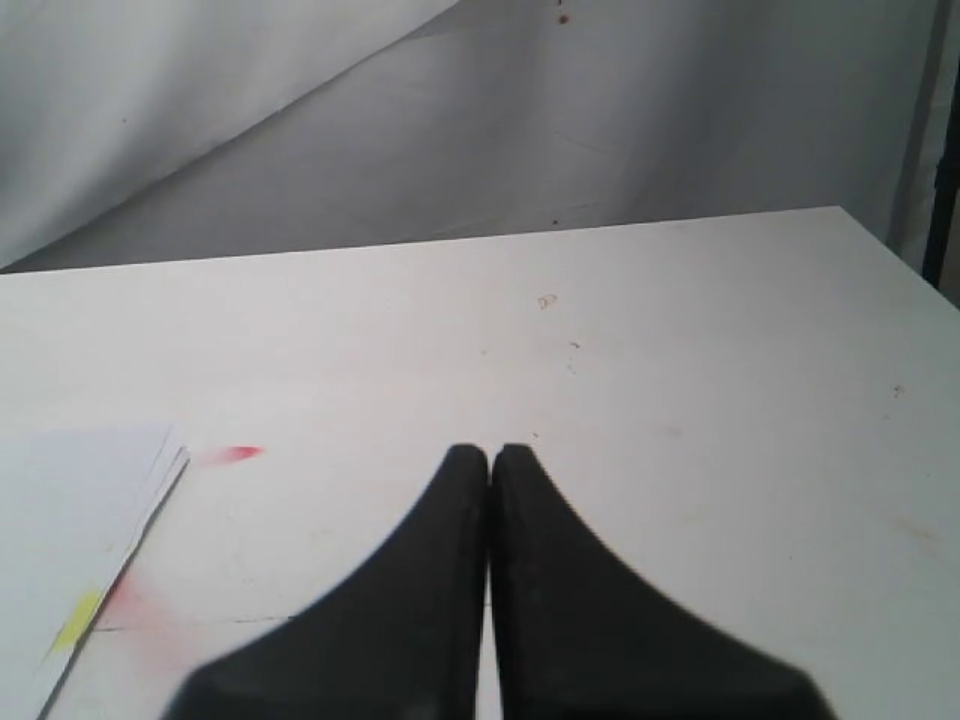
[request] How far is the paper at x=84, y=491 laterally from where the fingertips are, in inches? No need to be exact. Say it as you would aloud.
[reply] Left nine inches
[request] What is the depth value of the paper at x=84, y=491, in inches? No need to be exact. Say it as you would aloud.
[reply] Sixteen inches
